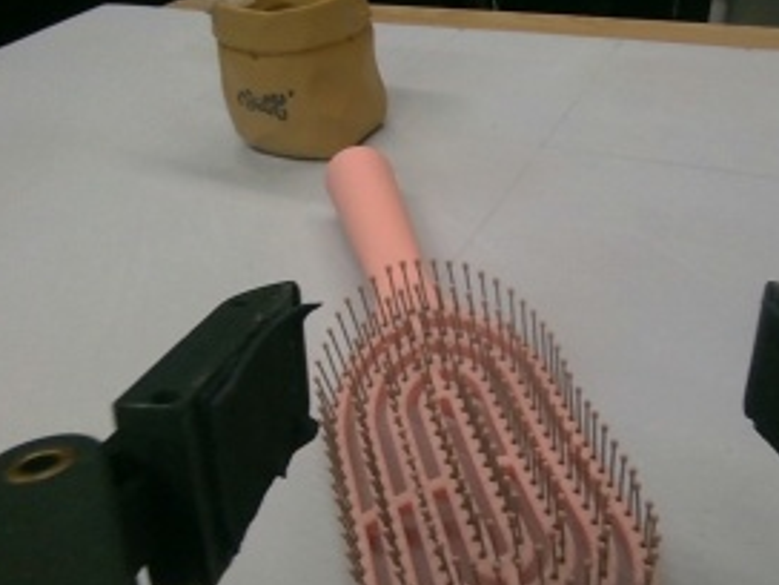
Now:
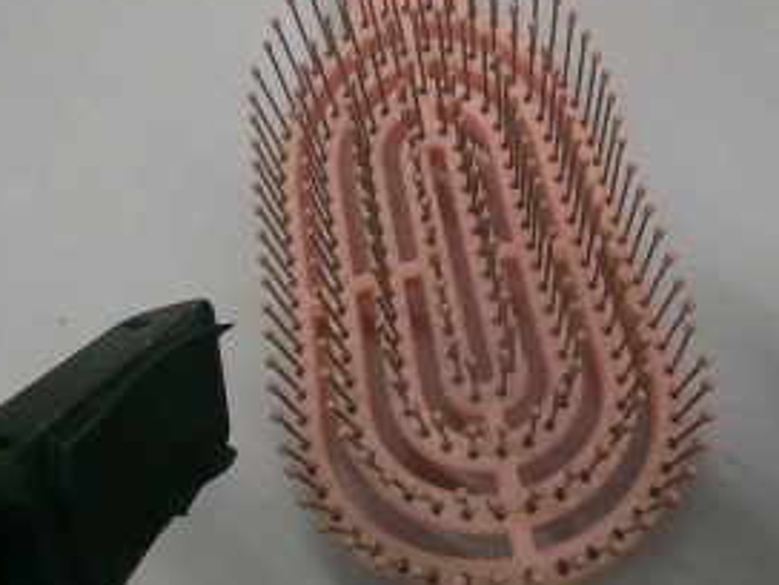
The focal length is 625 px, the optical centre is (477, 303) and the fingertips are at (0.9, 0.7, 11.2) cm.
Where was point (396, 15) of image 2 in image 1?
[407, 316]
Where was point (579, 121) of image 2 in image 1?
[540, 367]
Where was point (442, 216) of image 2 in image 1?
[454, 443]
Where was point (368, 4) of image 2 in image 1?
[388, 312]
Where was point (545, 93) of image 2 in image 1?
[513, 352]
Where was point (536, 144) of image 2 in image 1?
[513, 387]
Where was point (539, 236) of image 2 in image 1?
[525, 448]
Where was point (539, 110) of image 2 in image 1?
[512, 364]
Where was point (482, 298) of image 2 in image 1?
[491, 496]
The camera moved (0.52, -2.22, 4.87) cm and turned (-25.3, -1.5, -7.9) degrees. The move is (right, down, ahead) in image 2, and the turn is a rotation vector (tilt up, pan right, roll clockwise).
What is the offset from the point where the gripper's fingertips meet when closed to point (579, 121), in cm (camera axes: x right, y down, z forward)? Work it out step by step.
Same point in image 1: (540, 367)
Lens distortion: small
Without the rotation = (540, 367) rotated by (25.3, 1.5, 7.9) degrees = (571, 93)
Disparity in y = 93 - 121 = -28 px
Pixels from centre = 93 - 303 = -210 px
Depth = (focal length × move down - pixels from centre × move ahead) / disparity = (625 × (-2.22) - (-210) × 4.87) / (-28) = (-1387.5 - (-1022.7)) / (-28) = -364.8 / (-28) = 13.0 cm
Right of the camera = (x - centre x) × depth / focal length = (579 - 477) × 13.0 / 625 = 2.1 cm
Down from the camera = (y - centre y) × depth / focal length = (121 - 303) × 13.0 / 625 = -3.8 cm
From the fingertips = (right, down, depth) - fingertips = (2.1, -3.8, 13.0) - (0.9, 0.7, 11.2) = (1.2, -4.5, 1.8) cm
Between the fingers? no
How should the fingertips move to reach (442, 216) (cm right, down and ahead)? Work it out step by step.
Same point in image 1: (454, 443)
Lens distortion: small
Without the rotation = (454, 443) rotated by (25.3, 1.5, 7.9) degrees = (471, 160)
Disparity in y = 160 - 216 = -56 px
Pixels from centre = 160 - 303 = -143 px
Depth = (focal length × move down - pixels from centre × move ahead) / disparity = (625 × (-2.22) - (-143) × 4.87) / (-56) = (-1387.5 - (-696.41)) / (-56) = -691.09 / (-56) = 12.3 cm
Right of the camera = (x - centre x) × depth / focal length = (442 - 477) × 12.3 / 625 = -0.7 cm
Down from the camera = (y - centre y) × depth / focal length = (216 - 303) × 12.3 / 625 = -1.7 cm
From the fingertips = (right, down, depth) - fingertips = (-0.7, -1.7, 12.3) - (0.9, 0.7, 11.2) = (-1.6, -2.4, 1.1) cm
Between the fingers? no
